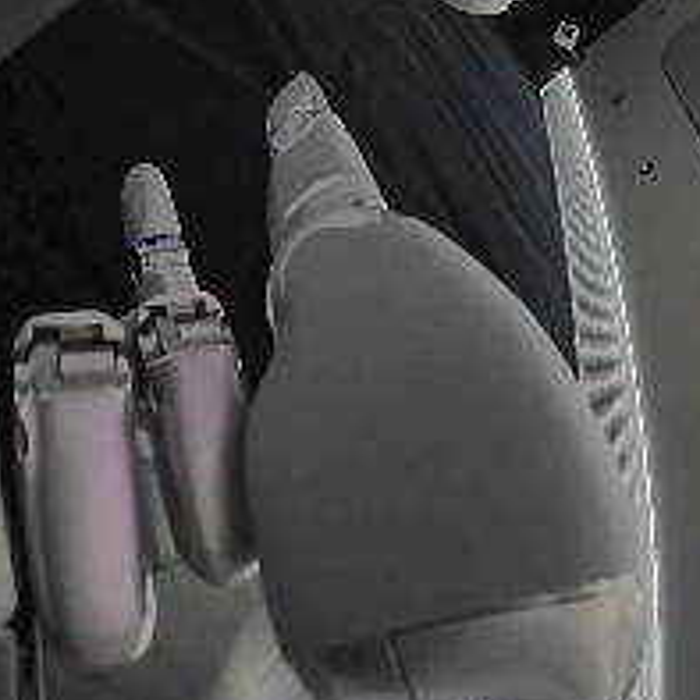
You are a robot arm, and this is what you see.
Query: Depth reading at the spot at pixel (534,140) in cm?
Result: From the lens, the spot at pixel (534,140) is about 231 cm away.
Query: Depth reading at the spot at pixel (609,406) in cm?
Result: From the lens, the spot at pixel (609,406) is about 154 cm away.
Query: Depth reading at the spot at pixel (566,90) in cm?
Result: From the lens, the spot at pixel (566,90) is about 266 cm away.
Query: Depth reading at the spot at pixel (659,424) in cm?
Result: From the lens, the spot at pixel (659,424) is about 138 cm away.
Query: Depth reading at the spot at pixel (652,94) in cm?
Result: From the lens, the spot at pixel (652,94) is about 202 cm away.
